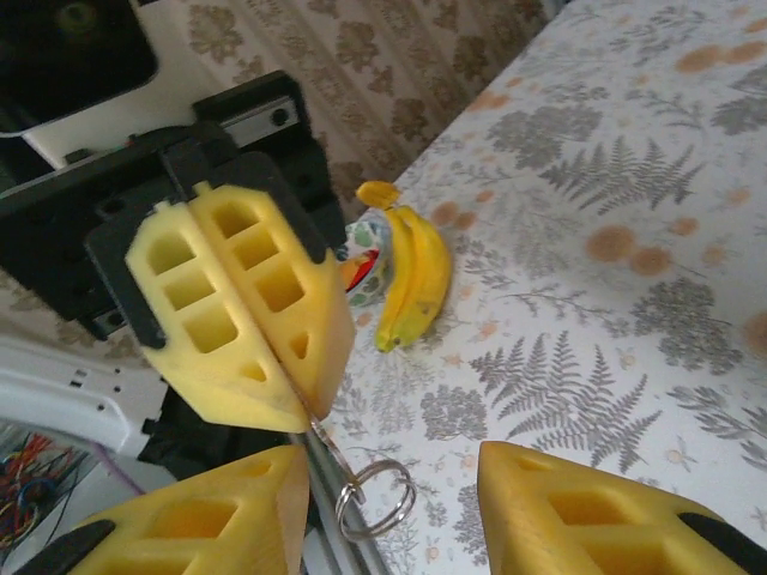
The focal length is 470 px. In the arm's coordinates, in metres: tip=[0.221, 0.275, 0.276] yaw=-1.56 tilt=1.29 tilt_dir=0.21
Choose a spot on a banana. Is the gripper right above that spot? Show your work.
Banana: at (429, 272)
Going straight down, the gripper lands: below the picture
Gap right in the picture: about -0.099 m
Gap up in the picture: about 0.318 m
Picture right, in the arm's axes = (cos(yaw), sin(yaw)) = (cos(-1.56), sin(-1.56)) = (0.011, -1.000)
Picture up, in the arm's axes = (-sin(yaw), cos(yaw)) = (1.000, 0.011)
Move = gap right * picture right + gap up * picture up = -0.099 * (0.011, -1.000) + 0.318 * (1.000, 0.011) = (0.317, 0.102) m
Goal = tip + move = (0.221, 0.275) + (0.317, 0.102) = (0.538, 0.377) m
Length of the move = sqrt(0.317^2 + 0.102^2) = 0.333 m
Lined up (within 0.02 m)? 0.333 >= 0.02, so no
